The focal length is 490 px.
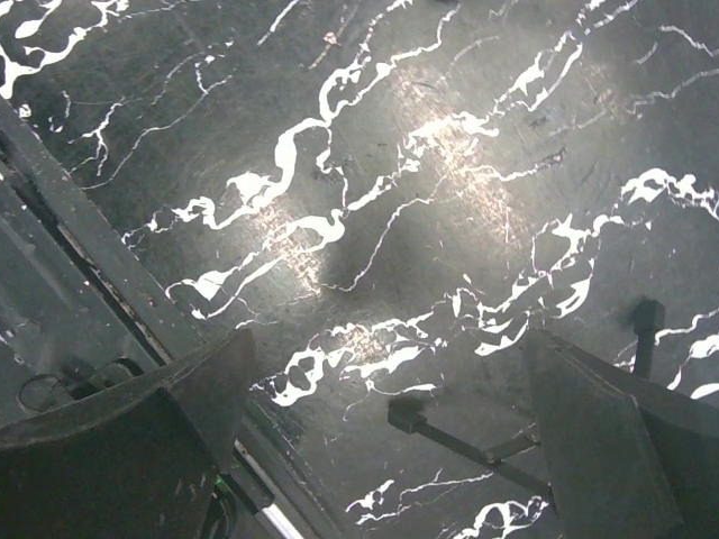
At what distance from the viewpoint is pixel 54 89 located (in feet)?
0.909

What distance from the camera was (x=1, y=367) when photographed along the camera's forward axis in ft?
1.004

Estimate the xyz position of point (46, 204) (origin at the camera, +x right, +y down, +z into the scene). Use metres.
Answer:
(-0.178, -0.037, 0.291)

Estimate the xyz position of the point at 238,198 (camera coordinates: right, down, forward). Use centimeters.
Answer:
(-6.7, -4.0, 28.1)

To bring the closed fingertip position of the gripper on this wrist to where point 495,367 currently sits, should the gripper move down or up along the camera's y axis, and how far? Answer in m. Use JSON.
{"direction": "down", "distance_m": 0.039}

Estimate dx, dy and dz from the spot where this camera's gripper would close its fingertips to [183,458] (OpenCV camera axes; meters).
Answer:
(-0.045, 0.018, -0.048)

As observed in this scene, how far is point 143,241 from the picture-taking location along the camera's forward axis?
28.9cm

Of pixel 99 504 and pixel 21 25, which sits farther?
pixel 21 25

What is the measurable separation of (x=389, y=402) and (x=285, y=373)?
0.065m

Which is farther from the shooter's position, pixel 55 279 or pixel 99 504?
pixel 55 279

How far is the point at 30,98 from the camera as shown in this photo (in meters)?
0.279

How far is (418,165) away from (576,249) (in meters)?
0.104

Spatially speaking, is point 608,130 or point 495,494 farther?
point 495,494

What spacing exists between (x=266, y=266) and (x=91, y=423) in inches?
8.29

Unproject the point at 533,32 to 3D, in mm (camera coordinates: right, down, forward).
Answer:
(94, -128, 256)

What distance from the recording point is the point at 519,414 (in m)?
0.294

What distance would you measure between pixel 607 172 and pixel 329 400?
21.1 centimetres

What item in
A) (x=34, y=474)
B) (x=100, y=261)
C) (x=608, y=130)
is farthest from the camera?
(x=100, y=261)

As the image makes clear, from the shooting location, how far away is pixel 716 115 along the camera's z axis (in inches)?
10.13

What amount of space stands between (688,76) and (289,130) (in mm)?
222

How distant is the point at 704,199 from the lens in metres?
0.265

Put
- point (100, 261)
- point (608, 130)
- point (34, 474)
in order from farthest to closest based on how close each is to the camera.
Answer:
point (100, 261)
point (608, 130)
point (34, 474)

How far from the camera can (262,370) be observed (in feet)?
0.978

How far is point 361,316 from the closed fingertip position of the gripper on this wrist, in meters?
0.140

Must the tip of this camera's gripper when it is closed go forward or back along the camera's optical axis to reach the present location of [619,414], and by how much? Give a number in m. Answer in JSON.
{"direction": "back", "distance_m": 0.066}

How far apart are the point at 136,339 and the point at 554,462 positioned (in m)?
0.260

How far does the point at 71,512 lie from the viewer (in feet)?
0.222
